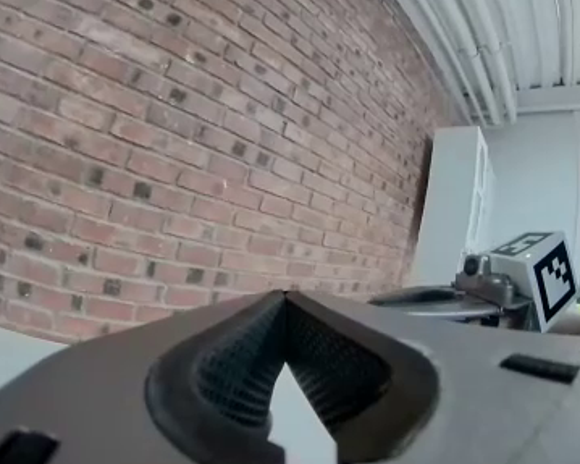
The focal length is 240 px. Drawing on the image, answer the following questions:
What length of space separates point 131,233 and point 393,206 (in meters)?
1.12

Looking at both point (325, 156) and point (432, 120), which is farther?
point (432, 120)

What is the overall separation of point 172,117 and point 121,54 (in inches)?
7.41

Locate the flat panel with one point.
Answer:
(307, 451)

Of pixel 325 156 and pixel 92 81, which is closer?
pixel 92 81

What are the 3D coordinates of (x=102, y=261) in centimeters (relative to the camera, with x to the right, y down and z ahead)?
(-41.3, 8.4, 47.1)

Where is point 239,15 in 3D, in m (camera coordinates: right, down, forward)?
(-0.139, -0.597, 0.500)

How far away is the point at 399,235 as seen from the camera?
1.28 m

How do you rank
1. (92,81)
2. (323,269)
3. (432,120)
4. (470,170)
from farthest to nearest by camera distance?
(432,120) > (470,170) > (323,269) > (92,81)

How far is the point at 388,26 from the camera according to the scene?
932mm

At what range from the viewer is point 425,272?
124.7 cm

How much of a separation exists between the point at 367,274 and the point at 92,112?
3.836 ft

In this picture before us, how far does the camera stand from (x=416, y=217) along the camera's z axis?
137.9 centimetres

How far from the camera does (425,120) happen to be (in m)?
1.30

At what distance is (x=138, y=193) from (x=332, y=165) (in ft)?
2.06

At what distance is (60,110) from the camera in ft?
1.10

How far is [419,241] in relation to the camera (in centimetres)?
128.5

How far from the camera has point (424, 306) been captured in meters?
0.20
